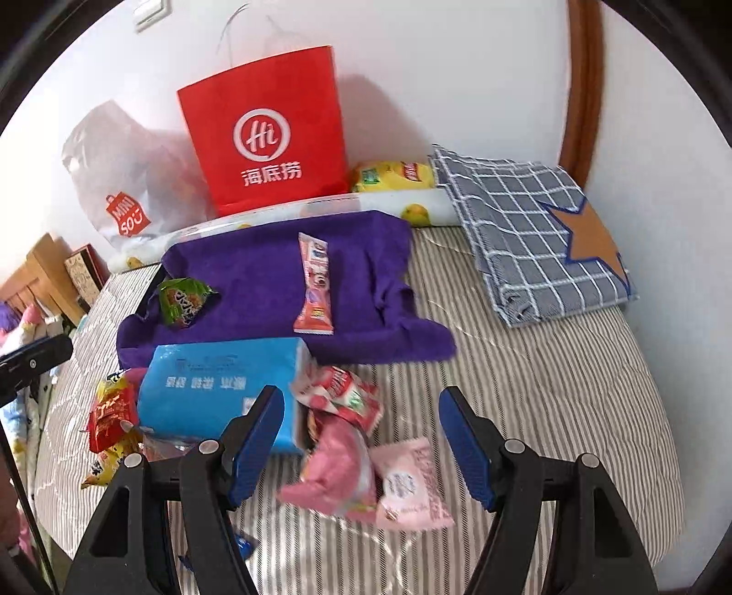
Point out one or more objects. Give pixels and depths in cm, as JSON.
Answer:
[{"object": "purple towel", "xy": [275, 274], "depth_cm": 34.5}, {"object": "checked cloth", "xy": [535, 229], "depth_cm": 32.1}, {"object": "blue tissue pack", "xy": [220, 389], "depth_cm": 18.6}, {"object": "green snack packet", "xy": [183, 300], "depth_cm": 28.6}, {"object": "long pink-red snack stick", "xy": [314, 283], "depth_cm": 29.3}]

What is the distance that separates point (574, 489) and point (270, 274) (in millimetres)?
359

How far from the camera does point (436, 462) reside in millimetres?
198

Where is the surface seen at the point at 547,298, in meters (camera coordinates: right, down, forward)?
(0.204, -0.022, 0.260)

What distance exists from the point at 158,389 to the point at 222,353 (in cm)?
7.0

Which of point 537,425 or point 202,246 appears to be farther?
point 202,246

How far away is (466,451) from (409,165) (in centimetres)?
48.1

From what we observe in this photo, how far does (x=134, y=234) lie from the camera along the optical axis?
37.4 centimetres

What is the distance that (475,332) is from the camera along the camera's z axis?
10.86 inches

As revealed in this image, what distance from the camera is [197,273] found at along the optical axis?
369 mm

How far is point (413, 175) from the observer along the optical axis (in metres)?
0.430

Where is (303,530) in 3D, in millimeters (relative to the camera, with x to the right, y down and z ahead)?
(-44, 162, 168)

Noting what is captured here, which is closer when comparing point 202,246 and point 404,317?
point 404,317

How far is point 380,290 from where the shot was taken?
0.275m

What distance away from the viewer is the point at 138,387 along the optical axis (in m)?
0.201

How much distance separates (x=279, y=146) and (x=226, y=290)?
0.711 feet

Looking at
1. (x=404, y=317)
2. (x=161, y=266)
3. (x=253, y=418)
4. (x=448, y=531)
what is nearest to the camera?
(x=253, y=418)

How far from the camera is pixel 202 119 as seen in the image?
0.927ft
